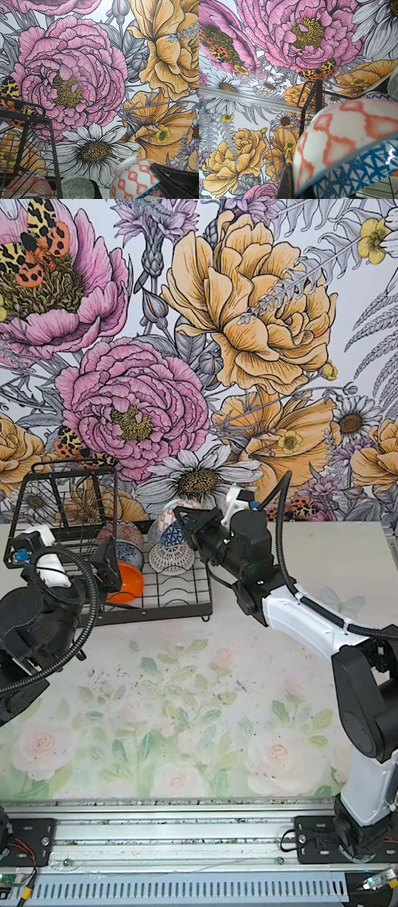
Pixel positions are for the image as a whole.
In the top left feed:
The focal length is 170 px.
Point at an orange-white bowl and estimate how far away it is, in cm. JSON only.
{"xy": [132, 188], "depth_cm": 23.9}
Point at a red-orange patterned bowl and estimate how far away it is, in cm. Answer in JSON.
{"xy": [27, 187], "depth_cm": 39.2}
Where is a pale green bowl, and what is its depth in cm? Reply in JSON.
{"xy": [78, 186], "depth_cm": 47.8}
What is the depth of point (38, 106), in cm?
46.3
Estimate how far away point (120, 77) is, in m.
0.515
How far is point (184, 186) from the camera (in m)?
0.215
